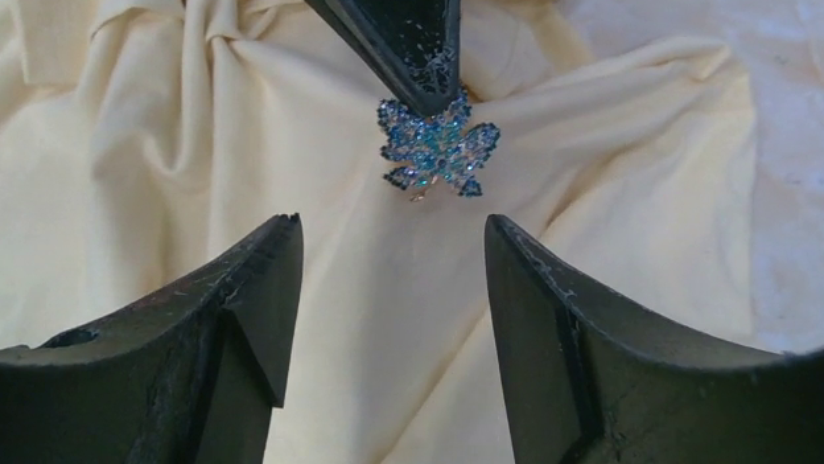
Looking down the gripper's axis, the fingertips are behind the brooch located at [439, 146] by 0.032m.
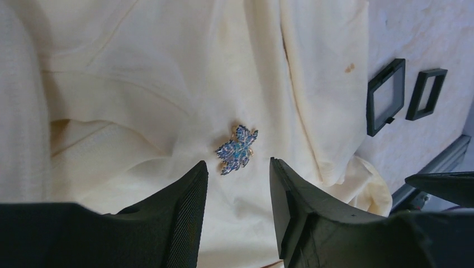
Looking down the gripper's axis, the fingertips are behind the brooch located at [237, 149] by 0.028m.
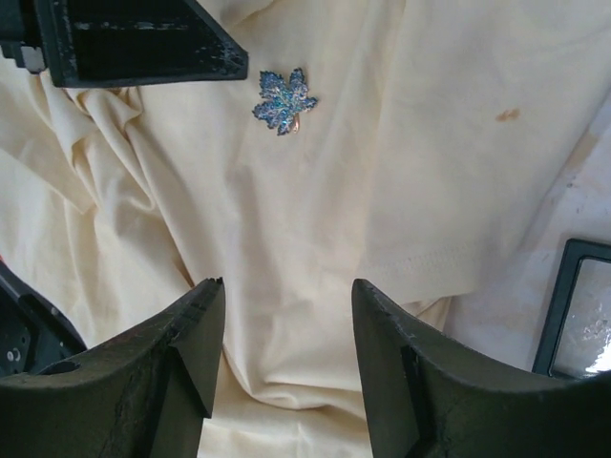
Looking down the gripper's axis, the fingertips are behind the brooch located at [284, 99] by 0.138m.
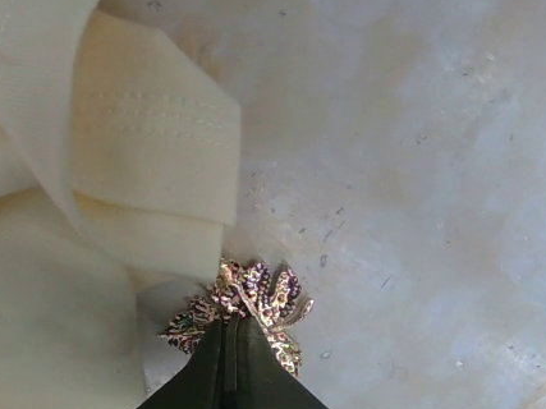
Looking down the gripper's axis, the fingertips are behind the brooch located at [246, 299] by 0.008m.
